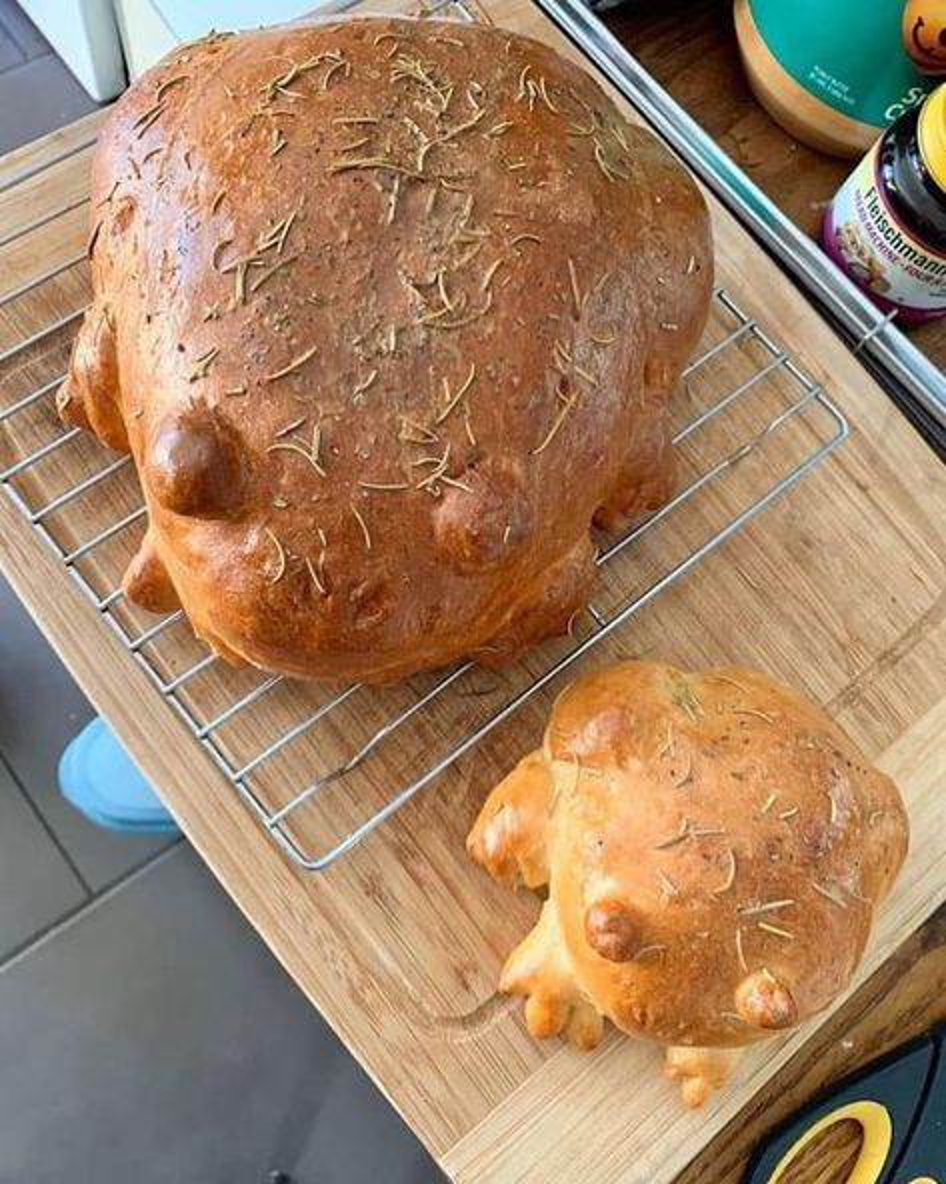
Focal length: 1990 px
In camera coordinates, the bread frog foot at [551, 987] has a depth of 0.827 metres.
Looking through the camera, the bread frog eye bump at [195, 467] is about 0.754 metres away.
The photo places the golden brown bread crust at [385, 337] at a depth of 0.772 metres.
Between the bread frog foot at [551, 987] and the spot at [43, 771], the distance is 0.447 metres.
From the viewpoint of this photo, the spot at [621, 711] is 0.821 metres away.
From the viewpoint of this photo, the spot at [883, 429] is 0.959 metres away.
Seen from the camera, the spot at [933, 651] lies at a depth of 0.930 metres.
